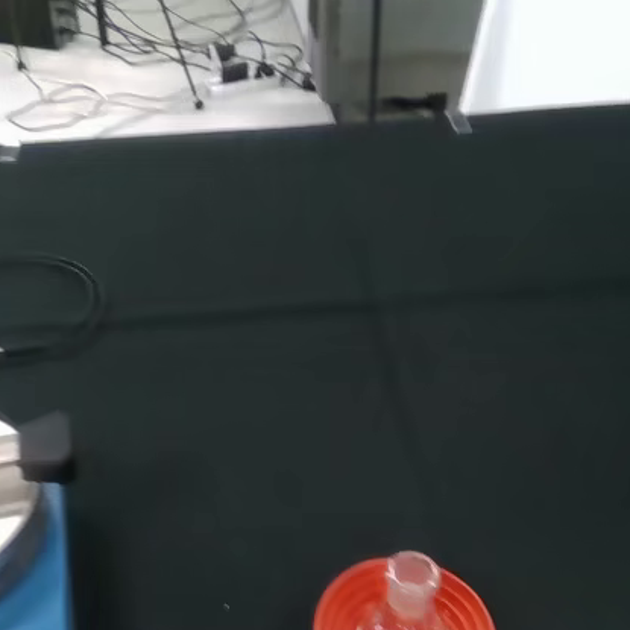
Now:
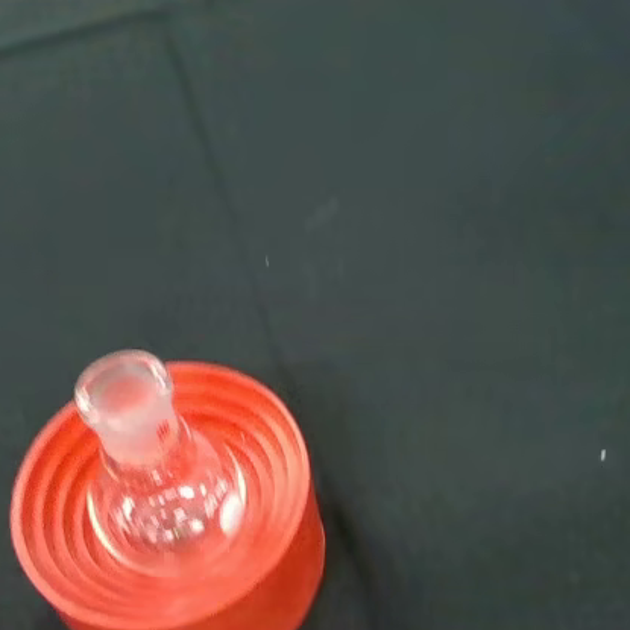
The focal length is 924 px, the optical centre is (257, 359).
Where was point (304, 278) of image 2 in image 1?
[468, 517]
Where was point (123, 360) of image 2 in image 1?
[415, 555]
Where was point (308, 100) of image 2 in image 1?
[472, 393]
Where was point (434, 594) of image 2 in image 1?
out of view
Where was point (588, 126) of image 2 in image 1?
out of view
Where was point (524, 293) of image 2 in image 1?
[616, 558]
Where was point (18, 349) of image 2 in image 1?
[276, 527]
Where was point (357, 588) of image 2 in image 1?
out of view
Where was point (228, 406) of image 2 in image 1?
[441, 594]
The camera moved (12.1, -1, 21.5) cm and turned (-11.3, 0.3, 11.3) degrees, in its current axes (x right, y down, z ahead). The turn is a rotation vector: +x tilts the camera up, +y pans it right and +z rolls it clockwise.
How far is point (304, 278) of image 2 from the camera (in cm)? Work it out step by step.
In image 1: (468, 517)
Lens distortion: small
Without the rotation = (468, 517) rotated by (11.3, -0.3, -11.3) degrees = (470, 291)
Disparity in x = 470 - 304 = 166 px
Pixels from centre = 470 - 257 = 213 px
Depth = (focal length * move right - pixels from centre * move ahead) / disparity = (924 * 12.1 - 213 * 21.5) / 166 = (11180.4 - 4579.5) / 166 = 6600.9 / 166 = 39.8 cm
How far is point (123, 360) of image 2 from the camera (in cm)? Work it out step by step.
In image 1: (415, 555)
Lens distortion: small
Without the rotation = (415, 555) rotated by (11.3, -0.3, -11.3) degrees = (424, 338)
Disparity in x = 424 - 123 = 301 px
Pixels from centre = 424 - 257 = 167 px
Depth = (focal length * move right - pixels from centre * move ahead) / disparity = (924 * 12.1 - 167 * 21.5) / 301 = (11180.4 - 3590.5) / 301 = 7589.9 / 301 = 25.2 cm
